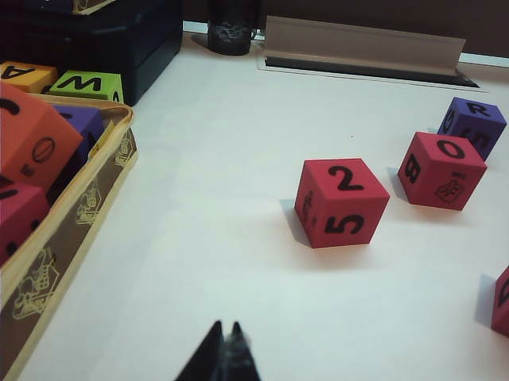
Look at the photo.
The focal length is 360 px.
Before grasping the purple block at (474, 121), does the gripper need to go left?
nope
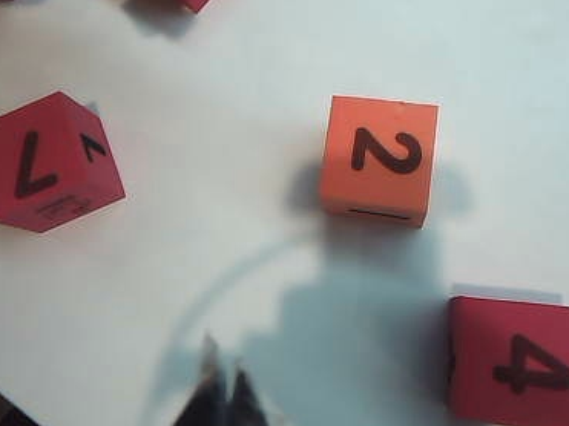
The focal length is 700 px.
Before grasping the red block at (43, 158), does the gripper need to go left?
yep
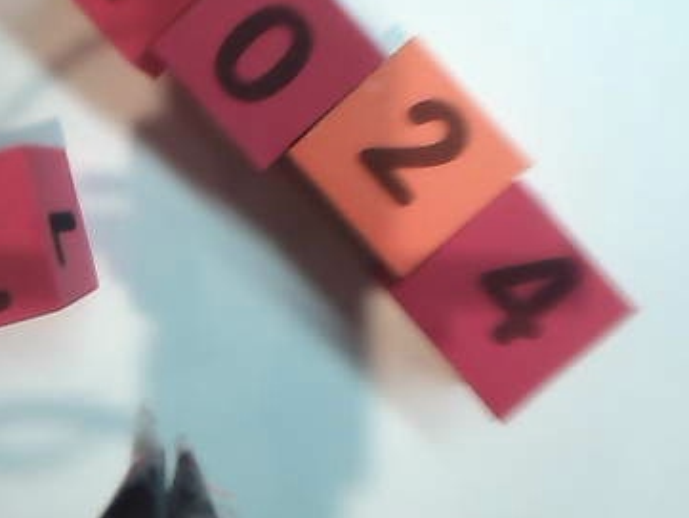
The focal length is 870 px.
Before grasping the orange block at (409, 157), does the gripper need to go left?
nope
